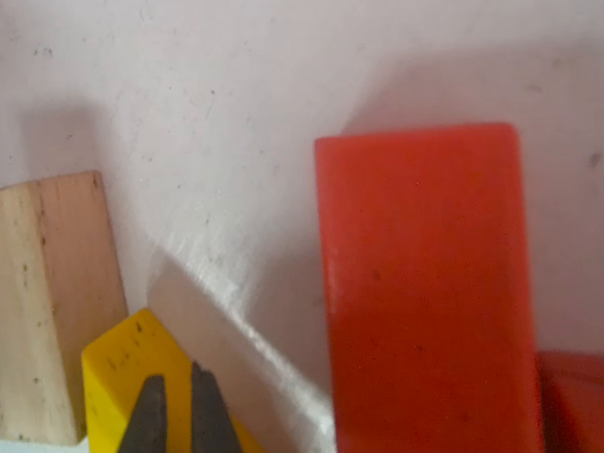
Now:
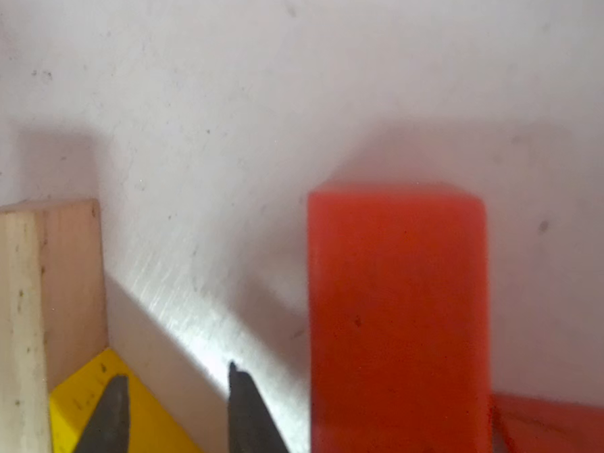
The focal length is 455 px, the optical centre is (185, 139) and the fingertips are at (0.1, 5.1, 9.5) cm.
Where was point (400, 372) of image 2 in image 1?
[429, 329]
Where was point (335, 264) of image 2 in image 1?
[348, 214]
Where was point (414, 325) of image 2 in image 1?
[442, 276]
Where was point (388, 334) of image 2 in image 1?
[413, 287]
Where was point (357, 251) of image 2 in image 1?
[372, 197]
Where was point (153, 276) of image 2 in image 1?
[167, 249]
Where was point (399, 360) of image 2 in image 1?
[427, 316]
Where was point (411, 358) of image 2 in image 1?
[440, 312]
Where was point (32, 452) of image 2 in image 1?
[55, 429]
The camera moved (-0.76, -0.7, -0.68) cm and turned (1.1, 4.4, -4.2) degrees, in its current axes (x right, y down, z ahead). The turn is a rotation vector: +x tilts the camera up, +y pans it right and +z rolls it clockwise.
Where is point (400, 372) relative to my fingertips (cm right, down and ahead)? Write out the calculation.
In image 1: (429, 329)
Lens distortion: small
Without the rotation = (429, 329) rotated by (-1.1, -4.4, 4.2) degrees = (373, 348)
Disparity in x = 373 - 400 = -27 px
Pixels from centre = 373 - 185 = 188 px
Depth = (focal length × move right - pixels from centre × move ahead) / disparity = (455 × (-0.76) - 188 × (-0.68)) / (-27) = (-345.8 - (-127.84)) / (-27) = -217.96 / (-27) = 8.1 cm
Right of the camera ≈ 3.8 cm
Down from the camera ≈ 3.9 cm
From the fingertips = (right, down, depth) - fingertips = (3.8, 3.9, 8.1) - (0.1, 5.1, 9.5) = (3.7, -1.2, -1.4) cm
Would closing now pinch that exact spot? maybe
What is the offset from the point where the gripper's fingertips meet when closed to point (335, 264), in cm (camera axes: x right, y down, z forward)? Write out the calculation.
In image 1: (348, 214)
Lens distortion: small, but non-square pixels can throw off triangulation
Depth by eye ≈ 9.1 cm
Right of the camera ≈ 3.0 cm
Down from the camera ≈ 2.3 cm
From the fingertips = (right, down, depth) - fingertips = (3.0, 2.3, 9.1) - (0.1, 5.1, 9.5) = (2.9, -2.8, -0.4) cm
Would closing now pinch that exact spot? no
